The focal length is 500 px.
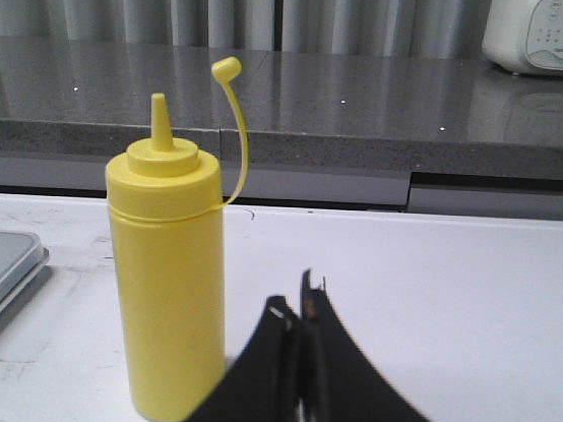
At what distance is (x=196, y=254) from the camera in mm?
273

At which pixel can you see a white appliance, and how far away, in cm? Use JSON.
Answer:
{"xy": [551, 18], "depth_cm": 81.0}

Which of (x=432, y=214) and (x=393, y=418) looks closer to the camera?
(x=393, y=418)

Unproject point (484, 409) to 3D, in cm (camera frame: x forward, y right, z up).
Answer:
(34.0, 13.5, -13.2)

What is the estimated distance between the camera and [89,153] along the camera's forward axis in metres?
0.584

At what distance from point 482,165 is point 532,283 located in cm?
14.9

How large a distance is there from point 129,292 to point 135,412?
0.099 metres

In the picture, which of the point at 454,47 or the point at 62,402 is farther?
the point at 454,47

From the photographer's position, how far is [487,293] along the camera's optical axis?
46.0 centimetres

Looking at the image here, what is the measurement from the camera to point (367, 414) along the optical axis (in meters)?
0.068

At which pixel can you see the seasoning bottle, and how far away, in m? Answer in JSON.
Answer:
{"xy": [166, 278], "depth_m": 0.272}

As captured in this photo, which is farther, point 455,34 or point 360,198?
point 455,34

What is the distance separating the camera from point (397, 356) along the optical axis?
1.257 ft

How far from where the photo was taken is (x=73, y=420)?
0.324 metres

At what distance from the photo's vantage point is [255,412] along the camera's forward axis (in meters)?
0.070

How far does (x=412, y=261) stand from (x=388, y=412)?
453 mm

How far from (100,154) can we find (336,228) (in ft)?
0.941

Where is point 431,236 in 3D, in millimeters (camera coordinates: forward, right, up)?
(554, 166, -28)

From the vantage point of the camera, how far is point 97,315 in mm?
416
